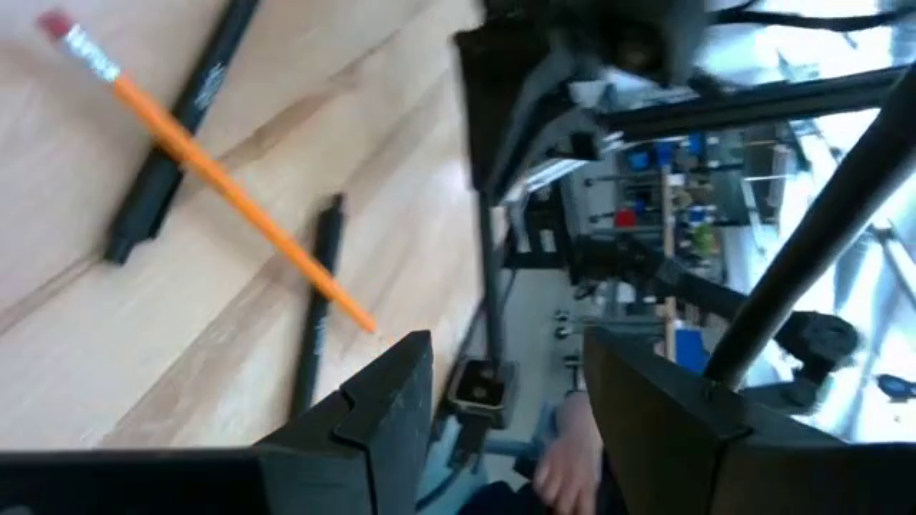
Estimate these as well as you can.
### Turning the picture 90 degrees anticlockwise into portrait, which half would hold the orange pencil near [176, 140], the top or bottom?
Bottom

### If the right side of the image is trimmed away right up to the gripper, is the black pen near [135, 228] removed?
No

